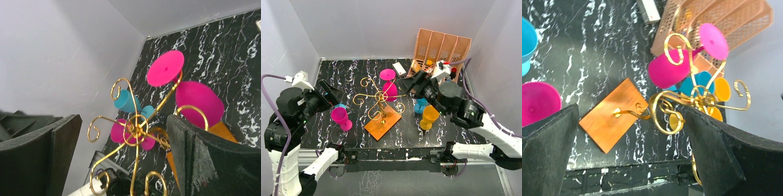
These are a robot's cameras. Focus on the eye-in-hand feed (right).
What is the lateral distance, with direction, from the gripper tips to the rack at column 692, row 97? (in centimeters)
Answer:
9.7 cm right
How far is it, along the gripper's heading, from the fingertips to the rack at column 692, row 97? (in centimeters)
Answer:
9.6 cm
